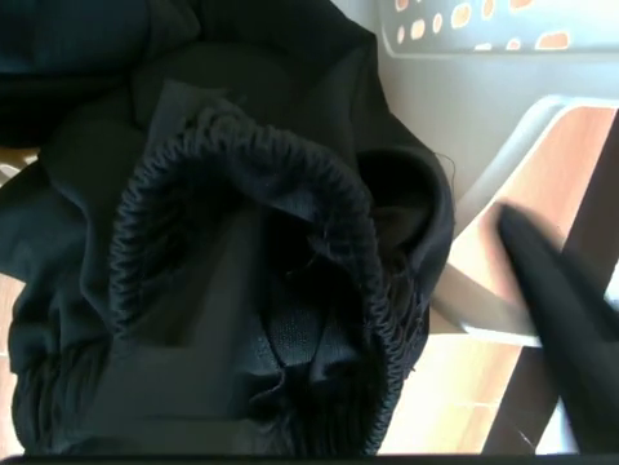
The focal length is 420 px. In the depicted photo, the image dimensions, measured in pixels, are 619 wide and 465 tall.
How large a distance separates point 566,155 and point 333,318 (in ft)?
1.800

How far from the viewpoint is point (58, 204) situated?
0.552 ft

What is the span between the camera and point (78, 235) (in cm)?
16.8

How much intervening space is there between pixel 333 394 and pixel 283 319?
0.037 meters

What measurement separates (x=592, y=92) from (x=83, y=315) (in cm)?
26.3

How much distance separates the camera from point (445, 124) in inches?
11.09

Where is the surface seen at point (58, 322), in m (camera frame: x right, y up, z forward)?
(-0.091, -0.033, 0.161)

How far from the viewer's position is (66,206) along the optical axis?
169 mm

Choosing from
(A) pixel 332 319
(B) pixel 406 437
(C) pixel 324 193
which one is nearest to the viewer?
(C) pixel 324 193

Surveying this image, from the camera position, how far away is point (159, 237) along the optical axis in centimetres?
12.5

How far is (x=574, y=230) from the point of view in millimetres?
584

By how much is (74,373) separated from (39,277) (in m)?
0.043

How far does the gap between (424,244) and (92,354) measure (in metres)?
0.120

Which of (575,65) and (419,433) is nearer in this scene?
(575,65)

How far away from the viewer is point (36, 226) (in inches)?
6.57

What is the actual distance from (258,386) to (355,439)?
4.4 centimetres

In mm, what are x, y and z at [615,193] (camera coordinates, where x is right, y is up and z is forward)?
(422, 54, 534)

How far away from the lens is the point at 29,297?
16.8 centimetres

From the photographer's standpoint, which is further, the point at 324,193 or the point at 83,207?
the point at 83,207

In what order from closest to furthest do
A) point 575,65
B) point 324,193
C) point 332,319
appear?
point 324,193 < point 332,319 < point 575,65

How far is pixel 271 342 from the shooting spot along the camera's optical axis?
16.5 centimetres

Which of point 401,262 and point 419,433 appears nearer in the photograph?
point 401,262

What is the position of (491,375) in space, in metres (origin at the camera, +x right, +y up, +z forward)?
(0.284, -0.221, 0.624)
